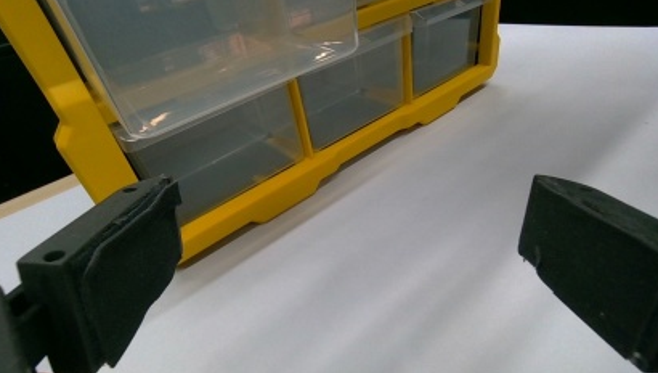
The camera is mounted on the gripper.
Identify whichever of the spot at (305, 327) and the spot at (568, 258) lies farther from the camera.
spot at (305, 327)

camera to the spot at (512, 129) distance pls
(Unit: cm)
32.3

What is the distance between the spot at (448, 270) and the spot at (568, 258), measured point to point (cm)?
15.0

Between the spot at (445, 304) and the spot at (206, 323), how far is it (cm)?
13.6

What depth would a depth sensor at the camera report for the spot at (445, 304) (cm)?
18.9

